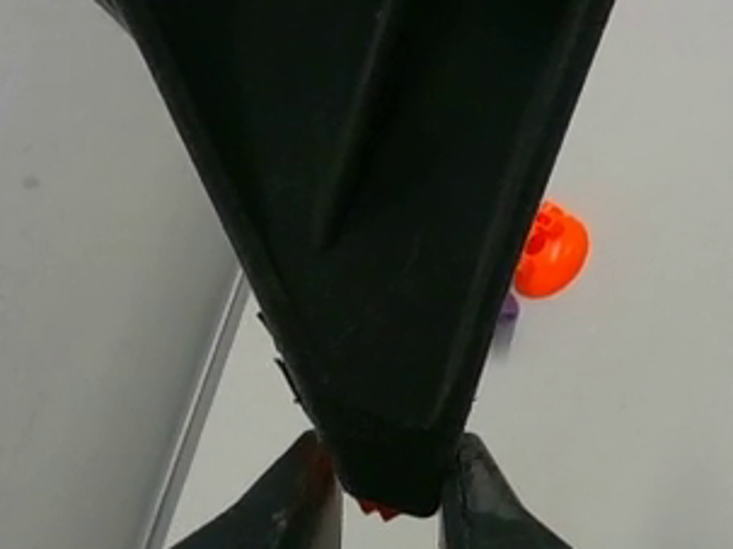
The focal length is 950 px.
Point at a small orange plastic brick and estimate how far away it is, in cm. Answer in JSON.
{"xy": [555, 255], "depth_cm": 47.2}
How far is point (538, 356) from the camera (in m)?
0.459
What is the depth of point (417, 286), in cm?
11.5
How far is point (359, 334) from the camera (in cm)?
11.5
